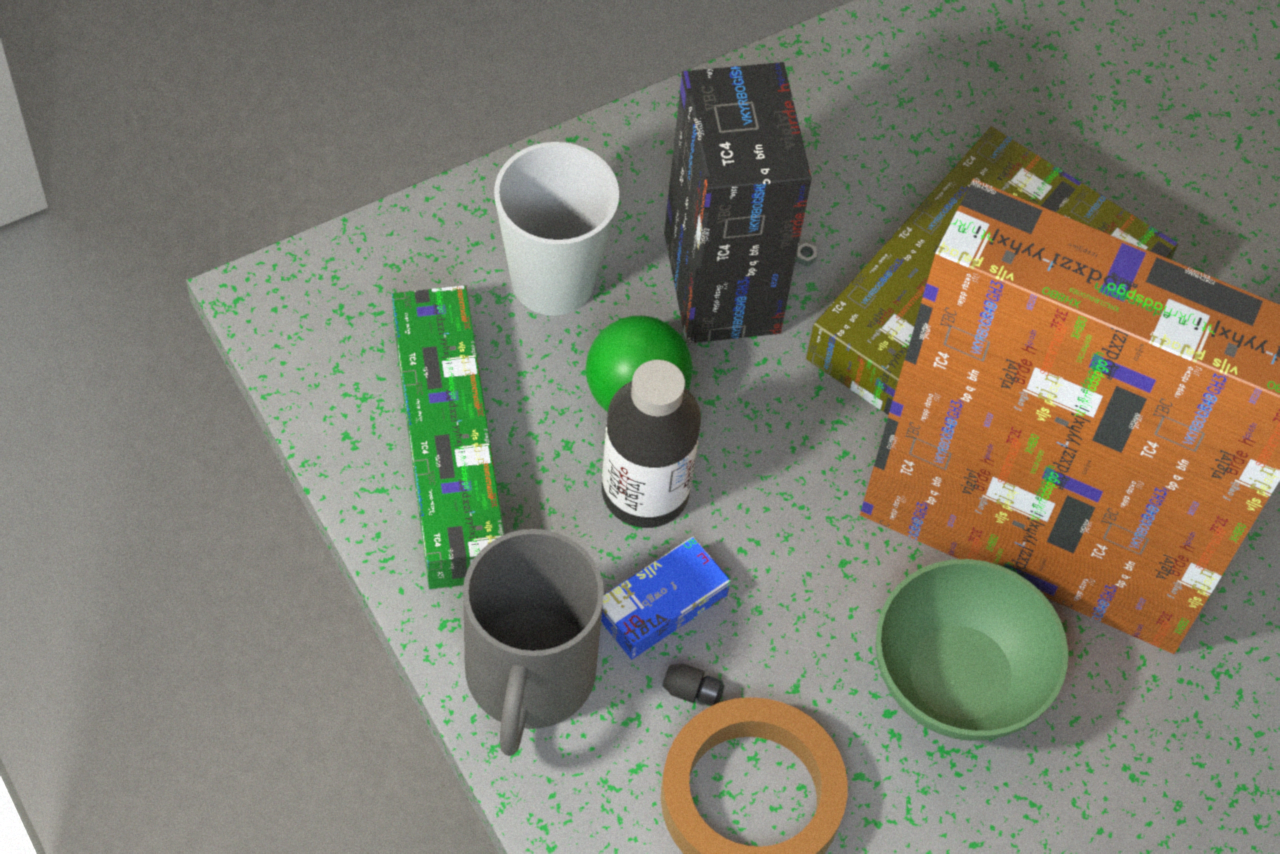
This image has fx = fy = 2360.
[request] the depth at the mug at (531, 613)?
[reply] 4.6 ft.
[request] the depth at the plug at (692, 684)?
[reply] 4.5 ft.
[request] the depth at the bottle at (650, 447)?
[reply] 4.5 ft.
